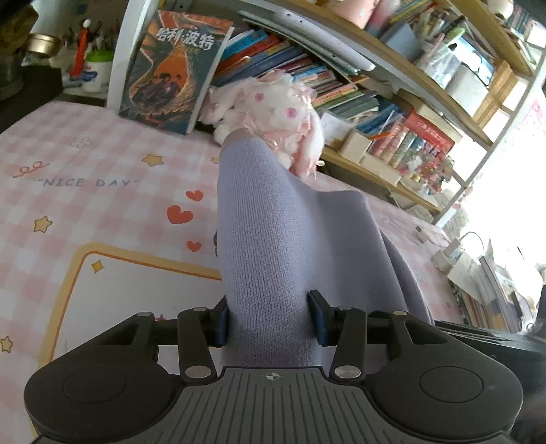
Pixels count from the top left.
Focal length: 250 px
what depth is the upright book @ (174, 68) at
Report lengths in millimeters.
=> 363
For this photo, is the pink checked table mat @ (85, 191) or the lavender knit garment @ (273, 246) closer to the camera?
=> lavender knit garment
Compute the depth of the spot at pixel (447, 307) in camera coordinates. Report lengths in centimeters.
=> 41.2
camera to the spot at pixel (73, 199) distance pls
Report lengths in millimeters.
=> 241
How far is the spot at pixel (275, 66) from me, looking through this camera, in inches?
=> 18.3
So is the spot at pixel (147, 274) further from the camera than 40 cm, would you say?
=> no
